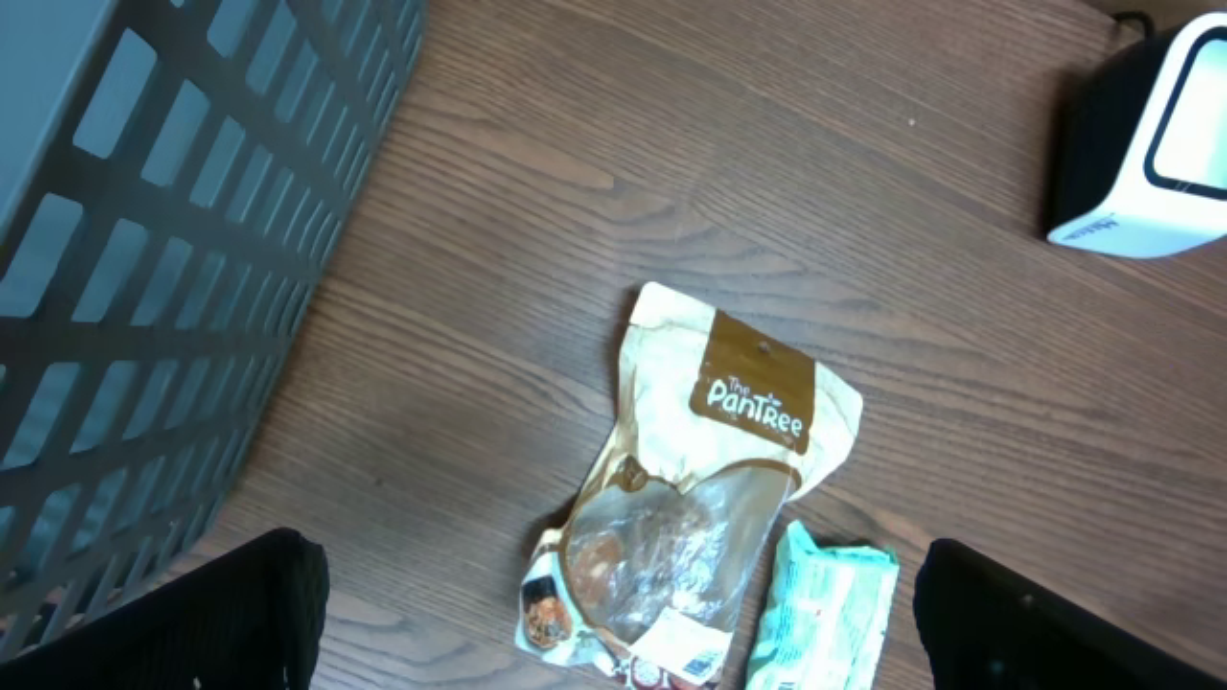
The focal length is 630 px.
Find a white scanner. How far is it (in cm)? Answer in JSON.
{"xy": [1151, 142], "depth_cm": 35.0}
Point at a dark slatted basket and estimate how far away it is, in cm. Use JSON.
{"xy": [173, 250], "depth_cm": 18.0}
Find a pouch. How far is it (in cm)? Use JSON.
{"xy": [700, 478], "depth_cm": 34.0}
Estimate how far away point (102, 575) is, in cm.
21.9
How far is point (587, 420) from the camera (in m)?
0.37
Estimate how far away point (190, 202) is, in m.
0.18
